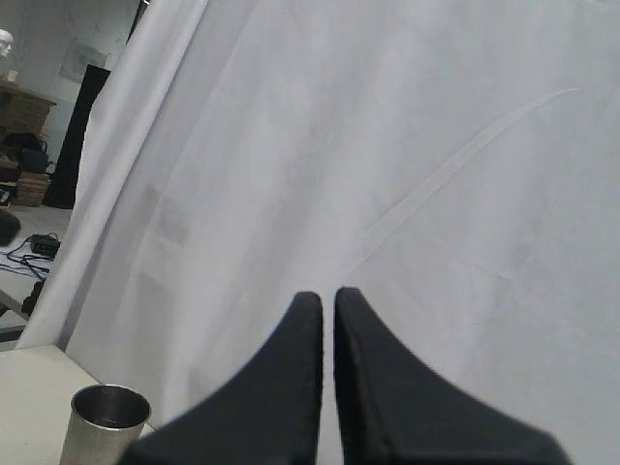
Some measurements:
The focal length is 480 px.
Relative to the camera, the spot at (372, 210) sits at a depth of 62.9 centimeters.
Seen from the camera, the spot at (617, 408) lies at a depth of 48.1 centimeters.
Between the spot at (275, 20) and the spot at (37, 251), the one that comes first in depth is the spot at (275, 20).
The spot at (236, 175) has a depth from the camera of 75.9 centimeters.
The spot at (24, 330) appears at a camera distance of 91.5 centimeters.
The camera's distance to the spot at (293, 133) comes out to 71.1 centimeters.
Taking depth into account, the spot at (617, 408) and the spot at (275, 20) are 66.5 centimeters apart.
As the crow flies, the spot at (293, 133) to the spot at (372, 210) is 17.8 centimeters.
